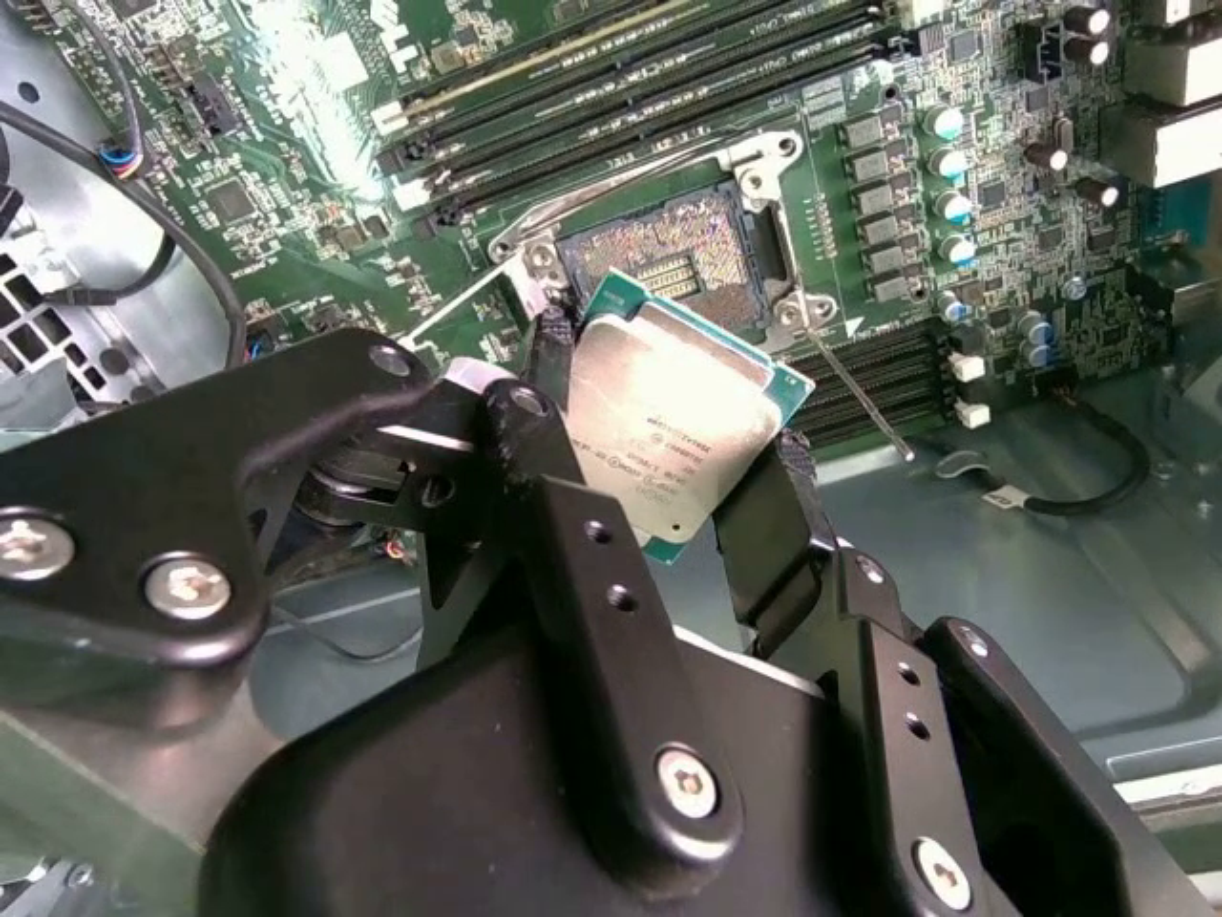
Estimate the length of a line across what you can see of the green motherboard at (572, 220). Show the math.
Real size ≈ 31.7 cm
Opposite edges: (182, 220), (1190, 220)
Size in pixels = 1190 - 182 = 1008 px
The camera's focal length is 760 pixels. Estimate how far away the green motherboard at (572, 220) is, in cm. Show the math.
Distance = focal length * real size / size in pixels = 760 * 31.7 / 1008 = 23.9 cm
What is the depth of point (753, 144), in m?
0.226
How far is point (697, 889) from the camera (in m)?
0.061
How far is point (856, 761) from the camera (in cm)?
8.1
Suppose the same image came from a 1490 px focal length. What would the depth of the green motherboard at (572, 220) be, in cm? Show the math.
Distance = focal length * real size / size in pixels = 1490 * 31.7 / 1008 = 46.9 cm
